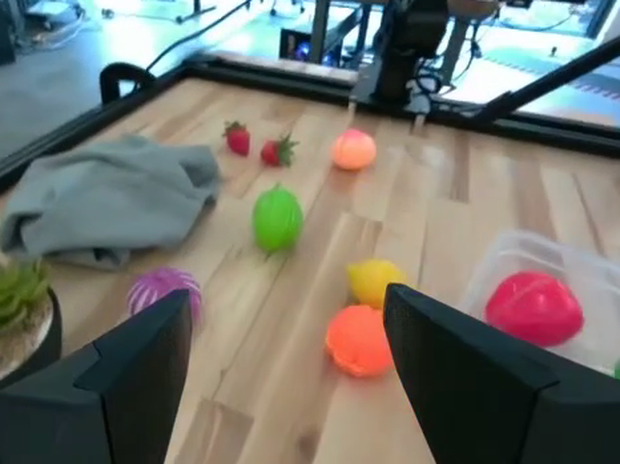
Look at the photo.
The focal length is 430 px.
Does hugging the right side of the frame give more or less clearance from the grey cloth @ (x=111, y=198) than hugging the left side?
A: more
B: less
A
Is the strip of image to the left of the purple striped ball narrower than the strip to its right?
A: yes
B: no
A
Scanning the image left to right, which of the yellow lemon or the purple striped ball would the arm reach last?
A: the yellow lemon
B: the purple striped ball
A
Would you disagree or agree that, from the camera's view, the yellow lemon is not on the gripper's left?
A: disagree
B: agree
B
